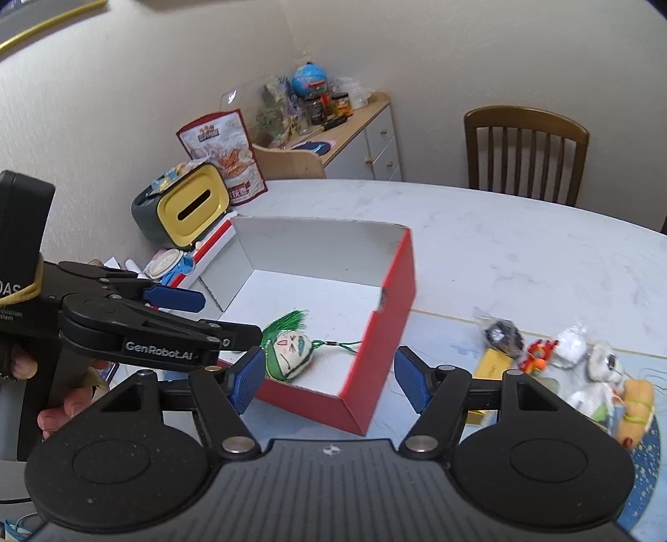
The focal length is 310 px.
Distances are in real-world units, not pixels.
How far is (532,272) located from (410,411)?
272 millimetres

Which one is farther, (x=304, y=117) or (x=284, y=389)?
(x=304, y=117)

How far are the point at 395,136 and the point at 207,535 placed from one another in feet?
4.32

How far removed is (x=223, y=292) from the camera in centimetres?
47.2

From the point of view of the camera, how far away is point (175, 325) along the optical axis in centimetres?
14.8

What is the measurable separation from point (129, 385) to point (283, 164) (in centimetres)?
77.0

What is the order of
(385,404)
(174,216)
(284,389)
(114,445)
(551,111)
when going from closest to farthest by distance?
(114,445) → (284,389) → (385,404) → (174,216) → (551,111)

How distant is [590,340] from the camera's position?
0.960 feet

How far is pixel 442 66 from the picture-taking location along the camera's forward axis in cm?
88.1

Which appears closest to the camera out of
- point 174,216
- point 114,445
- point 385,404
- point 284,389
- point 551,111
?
point 114,445

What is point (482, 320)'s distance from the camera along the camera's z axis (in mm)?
363

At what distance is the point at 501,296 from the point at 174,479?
0.42 meters

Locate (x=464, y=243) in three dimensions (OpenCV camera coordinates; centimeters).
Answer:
(21.2, -6.1, 46.7)

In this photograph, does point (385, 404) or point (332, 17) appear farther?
point (332, 17)

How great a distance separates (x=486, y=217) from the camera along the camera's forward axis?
0.49m

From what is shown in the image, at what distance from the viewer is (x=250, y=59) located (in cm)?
84.6

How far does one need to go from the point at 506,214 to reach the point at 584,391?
34.0 centimetres

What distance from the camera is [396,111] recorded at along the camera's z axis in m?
1.09

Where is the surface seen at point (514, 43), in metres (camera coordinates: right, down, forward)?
(0.620, -0.804, 0.691)

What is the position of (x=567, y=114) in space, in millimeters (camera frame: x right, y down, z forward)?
(856, -603, 769)

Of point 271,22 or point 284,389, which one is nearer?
point 284,389

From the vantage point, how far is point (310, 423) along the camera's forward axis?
326 mm

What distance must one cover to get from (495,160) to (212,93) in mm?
979
